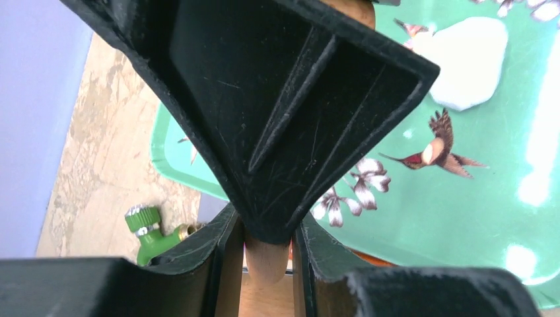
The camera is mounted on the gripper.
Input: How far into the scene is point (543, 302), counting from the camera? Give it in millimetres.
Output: 213mm
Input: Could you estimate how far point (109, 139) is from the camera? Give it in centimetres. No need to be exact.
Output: 44cm
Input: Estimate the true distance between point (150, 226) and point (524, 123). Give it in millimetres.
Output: 403mm
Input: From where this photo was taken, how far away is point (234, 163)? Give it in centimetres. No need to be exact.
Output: 8cm
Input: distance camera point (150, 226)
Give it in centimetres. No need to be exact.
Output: 36cm
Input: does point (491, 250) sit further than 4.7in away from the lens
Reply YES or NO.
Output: YES
